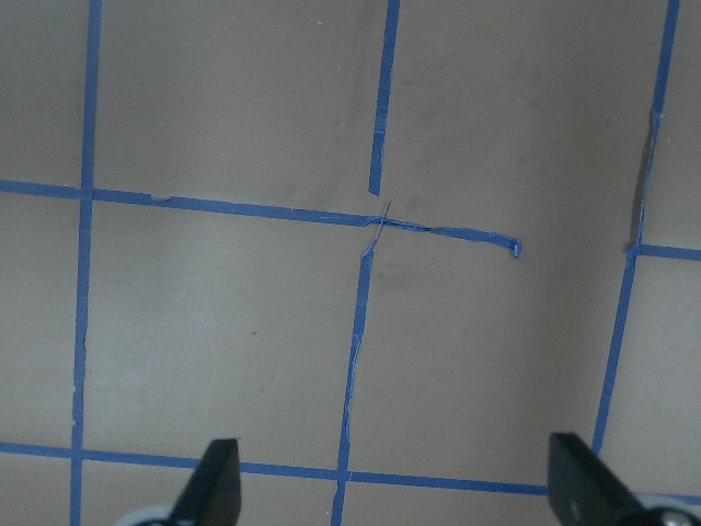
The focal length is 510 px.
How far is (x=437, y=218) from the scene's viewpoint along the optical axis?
0.44 meters

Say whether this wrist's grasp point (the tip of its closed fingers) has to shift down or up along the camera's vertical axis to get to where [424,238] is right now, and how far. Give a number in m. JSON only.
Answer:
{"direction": "up", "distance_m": 0.081}

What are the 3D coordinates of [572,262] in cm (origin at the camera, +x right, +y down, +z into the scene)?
(19.6, -0.2, 45.2)

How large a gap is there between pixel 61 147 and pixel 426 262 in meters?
0.33

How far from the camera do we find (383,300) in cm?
45.3

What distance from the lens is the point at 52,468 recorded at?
46.6cm

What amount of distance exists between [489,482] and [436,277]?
0.668ft

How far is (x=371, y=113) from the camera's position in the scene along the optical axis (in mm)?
430

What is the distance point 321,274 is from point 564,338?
8.98 inches

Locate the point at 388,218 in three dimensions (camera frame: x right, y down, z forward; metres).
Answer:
(0.032, -0.040, 0.443)

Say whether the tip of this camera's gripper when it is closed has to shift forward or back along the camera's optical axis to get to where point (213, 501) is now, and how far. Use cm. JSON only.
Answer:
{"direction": "back", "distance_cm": 4.2}

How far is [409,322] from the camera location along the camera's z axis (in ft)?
1.50

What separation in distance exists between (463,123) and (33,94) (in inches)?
14.20

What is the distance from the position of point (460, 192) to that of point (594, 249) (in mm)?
131

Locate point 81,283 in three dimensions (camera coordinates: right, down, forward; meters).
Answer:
(-0.236, 0.016, 0.443)

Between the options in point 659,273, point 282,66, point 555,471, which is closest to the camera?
point 555,471

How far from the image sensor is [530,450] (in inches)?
18.76

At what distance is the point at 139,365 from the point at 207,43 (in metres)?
0.28

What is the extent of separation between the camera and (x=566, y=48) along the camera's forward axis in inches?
16.78

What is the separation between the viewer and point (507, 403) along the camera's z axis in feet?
1.54

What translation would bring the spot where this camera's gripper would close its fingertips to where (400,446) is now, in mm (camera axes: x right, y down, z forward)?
(33, 111, 312)

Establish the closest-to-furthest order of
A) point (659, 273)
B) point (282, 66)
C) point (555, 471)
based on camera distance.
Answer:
point (555, 471), point (282, 66), point (659, 273)

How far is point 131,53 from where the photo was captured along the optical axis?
41.8 cm

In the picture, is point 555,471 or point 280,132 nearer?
point 555,471

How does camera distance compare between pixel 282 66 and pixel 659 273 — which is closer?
pixel 282 66

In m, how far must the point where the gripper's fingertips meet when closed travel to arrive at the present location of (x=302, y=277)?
0.30

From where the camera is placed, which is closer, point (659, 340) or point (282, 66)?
point (282, 66)
